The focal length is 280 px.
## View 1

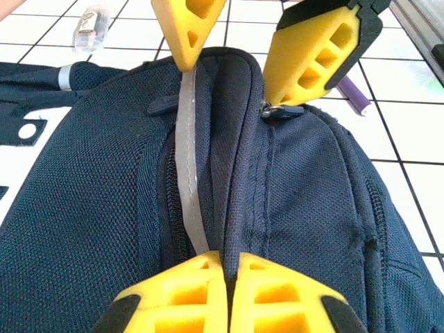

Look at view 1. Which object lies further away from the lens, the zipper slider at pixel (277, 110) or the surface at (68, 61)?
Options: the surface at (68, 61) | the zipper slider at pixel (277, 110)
the surface at (68, 61)
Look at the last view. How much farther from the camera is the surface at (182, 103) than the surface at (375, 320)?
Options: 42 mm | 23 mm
42 mm
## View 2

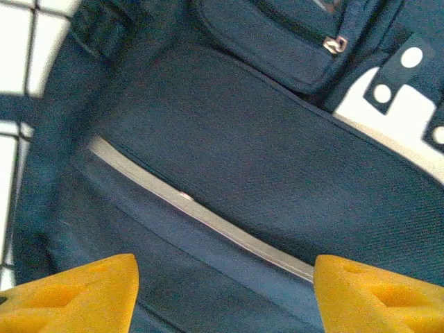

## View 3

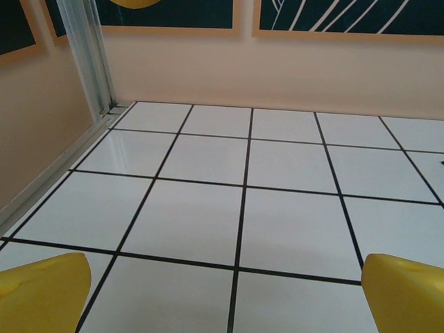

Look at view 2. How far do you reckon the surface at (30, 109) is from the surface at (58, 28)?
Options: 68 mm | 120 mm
68 mm
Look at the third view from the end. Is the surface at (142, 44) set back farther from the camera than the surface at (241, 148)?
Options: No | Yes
Yes
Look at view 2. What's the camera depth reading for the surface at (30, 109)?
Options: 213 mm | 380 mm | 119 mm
213 mm
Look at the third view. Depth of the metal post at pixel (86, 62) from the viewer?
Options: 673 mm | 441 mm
441 mm
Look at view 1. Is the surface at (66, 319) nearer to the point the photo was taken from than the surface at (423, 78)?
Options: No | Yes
Yes
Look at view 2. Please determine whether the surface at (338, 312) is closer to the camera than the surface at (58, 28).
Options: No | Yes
Yes
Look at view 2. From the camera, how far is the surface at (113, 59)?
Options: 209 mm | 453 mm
209 mm
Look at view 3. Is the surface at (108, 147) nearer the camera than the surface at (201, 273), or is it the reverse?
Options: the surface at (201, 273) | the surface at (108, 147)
the surface at (201, 273)
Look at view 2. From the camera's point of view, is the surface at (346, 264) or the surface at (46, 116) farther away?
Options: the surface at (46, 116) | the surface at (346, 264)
the surface at (46, 116)
